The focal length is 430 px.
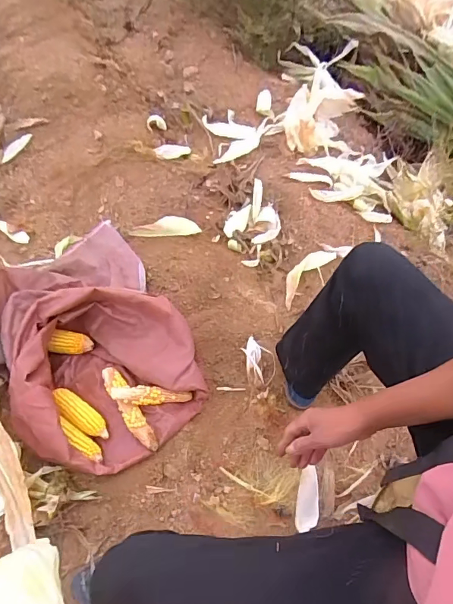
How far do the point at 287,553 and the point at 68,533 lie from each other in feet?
1.912

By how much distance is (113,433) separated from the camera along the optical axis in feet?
2.903

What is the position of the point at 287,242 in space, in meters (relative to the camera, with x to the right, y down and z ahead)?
(0.169, -0.154, 1.211)

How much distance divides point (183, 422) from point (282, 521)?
29.5 cm

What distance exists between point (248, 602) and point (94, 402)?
2.085 feet

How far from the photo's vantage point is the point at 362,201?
1352 millimetres

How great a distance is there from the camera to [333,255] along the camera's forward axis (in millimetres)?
1156

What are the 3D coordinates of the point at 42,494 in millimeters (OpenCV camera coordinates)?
(-369, 390, 827)

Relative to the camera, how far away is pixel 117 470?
827 mm

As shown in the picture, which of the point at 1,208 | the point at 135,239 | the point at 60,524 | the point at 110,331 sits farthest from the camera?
the point at 1,208

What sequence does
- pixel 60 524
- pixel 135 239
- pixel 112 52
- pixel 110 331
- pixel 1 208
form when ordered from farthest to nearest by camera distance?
pixel 112 52
pixel 1 208
pixel 135 239
pixel 110 331
pixel 60 524

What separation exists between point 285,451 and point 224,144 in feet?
3.673

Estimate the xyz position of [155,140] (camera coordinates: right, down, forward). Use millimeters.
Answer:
(-215, -485, 1452)

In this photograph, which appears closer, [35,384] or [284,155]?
[35,384]

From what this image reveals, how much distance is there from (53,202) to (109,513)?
2.898 ft

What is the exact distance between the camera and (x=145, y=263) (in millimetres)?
1130

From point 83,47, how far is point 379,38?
1.062m

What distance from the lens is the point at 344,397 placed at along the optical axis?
3.174 feet

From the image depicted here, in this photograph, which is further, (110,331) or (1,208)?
(1,208)

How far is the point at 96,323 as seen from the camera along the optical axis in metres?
0.985

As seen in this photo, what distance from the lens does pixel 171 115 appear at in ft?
5.063

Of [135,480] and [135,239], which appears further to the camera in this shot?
[135,239]

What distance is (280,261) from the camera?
1.202 m
